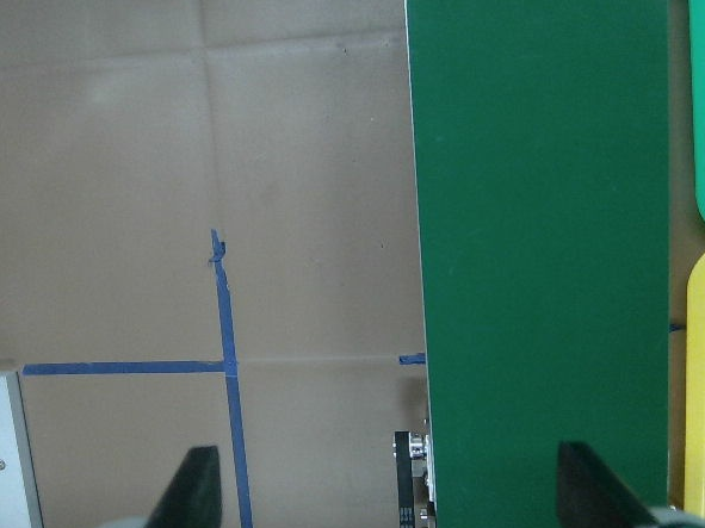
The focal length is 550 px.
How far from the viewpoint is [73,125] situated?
433 mm

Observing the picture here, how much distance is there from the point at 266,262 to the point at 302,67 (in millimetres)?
151

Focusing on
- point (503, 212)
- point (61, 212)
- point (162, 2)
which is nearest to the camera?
point (503, 212)

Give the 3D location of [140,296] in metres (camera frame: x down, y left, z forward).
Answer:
(0.026, 0.174, 0.450)

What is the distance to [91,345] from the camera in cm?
46.2

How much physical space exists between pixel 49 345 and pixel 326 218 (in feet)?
0.858

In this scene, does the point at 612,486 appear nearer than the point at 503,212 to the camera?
Yes

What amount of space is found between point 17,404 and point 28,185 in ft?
0.622

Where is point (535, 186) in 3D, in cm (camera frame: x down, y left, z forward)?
(-4.7, -11.0, 33.3)

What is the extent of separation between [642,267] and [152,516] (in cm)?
31.3

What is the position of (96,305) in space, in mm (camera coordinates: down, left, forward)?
(35, 212, 456)

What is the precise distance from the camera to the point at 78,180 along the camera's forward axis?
1.444 ft

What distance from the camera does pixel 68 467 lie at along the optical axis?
48.3 centimetres

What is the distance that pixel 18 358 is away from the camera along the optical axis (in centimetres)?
47.1

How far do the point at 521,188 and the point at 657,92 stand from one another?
93mm

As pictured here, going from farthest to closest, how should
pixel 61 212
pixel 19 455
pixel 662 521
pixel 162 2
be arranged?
pixel 19 455
pixel 61 212
pixel 162 2
pixel 662 521

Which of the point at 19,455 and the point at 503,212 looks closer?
the point at 503,212

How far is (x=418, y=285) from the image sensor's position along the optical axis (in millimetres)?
422

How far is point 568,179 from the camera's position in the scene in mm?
330

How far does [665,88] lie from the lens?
316 mm

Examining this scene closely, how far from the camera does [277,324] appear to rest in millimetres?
441

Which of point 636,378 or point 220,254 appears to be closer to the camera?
point 636,378

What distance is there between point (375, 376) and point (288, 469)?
4.34 inches
